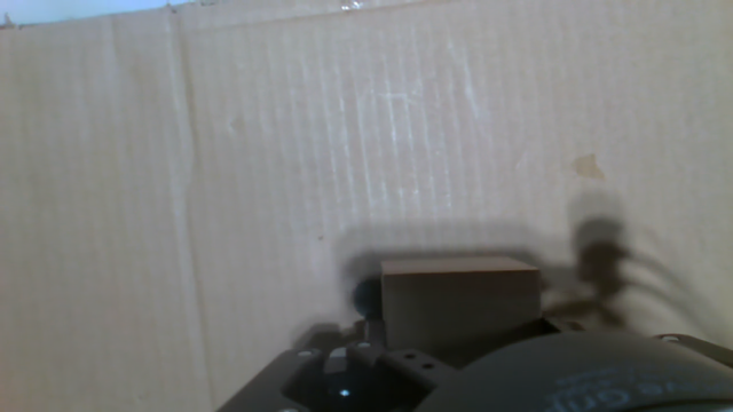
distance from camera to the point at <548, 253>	26.0 cm
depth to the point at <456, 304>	17.6 cm
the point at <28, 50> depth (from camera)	25.0 cm
